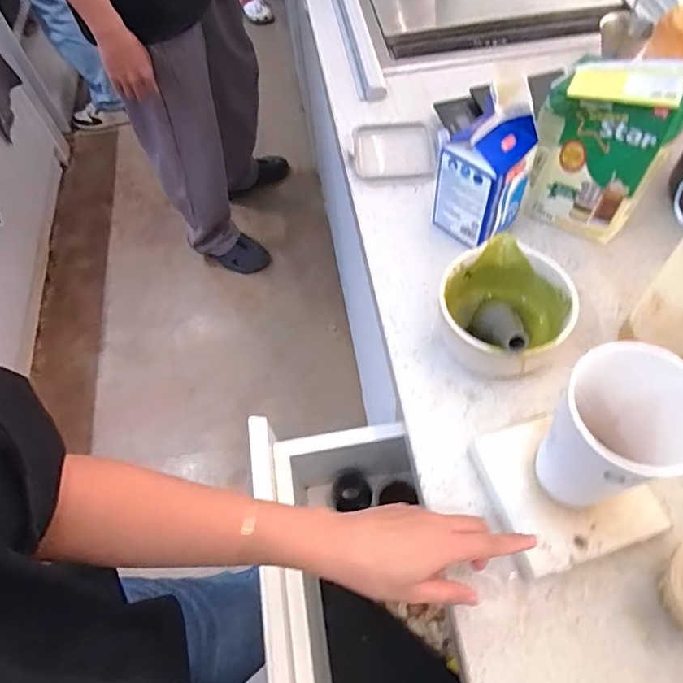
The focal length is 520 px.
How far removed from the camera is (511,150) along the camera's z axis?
1.660 feet

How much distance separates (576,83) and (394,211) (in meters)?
0.221

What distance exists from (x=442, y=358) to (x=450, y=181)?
0.182 m

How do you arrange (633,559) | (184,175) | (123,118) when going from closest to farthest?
(633,559) → (184,175) → (123,118)

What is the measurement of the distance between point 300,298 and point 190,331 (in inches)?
12.72

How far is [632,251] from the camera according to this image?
1.837 feet

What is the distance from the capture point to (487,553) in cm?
35.8

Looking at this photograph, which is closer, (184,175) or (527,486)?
(527,486)

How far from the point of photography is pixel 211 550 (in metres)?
0.341

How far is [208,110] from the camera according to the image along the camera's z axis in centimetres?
118.4

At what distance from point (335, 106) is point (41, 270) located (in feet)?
4.158

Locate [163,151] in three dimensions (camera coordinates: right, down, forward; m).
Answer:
(-0.414, -0.439, 1.238)

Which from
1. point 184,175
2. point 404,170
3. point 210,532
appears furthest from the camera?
point 184,175

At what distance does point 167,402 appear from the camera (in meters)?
1.379

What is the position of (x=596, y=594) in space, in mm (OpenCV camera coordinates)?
(202, 201, 393)

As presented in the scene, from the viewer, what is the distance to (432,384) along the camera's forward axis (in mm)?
500

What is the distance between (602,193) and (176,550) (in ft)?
1.671

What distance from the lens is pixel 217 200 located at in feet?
4.723

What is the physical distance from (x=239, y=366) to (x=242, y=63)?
0.771 meters

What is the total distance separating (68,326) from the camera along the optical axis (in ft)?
5.103

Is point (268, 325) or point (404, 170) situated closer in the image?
point (404, 170)

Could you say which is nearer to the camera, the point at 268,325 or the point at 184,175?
the point at 184,175

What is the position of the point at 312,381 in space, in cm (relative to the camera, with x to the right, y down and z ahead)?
(-7.8, 11.1, 139.6)
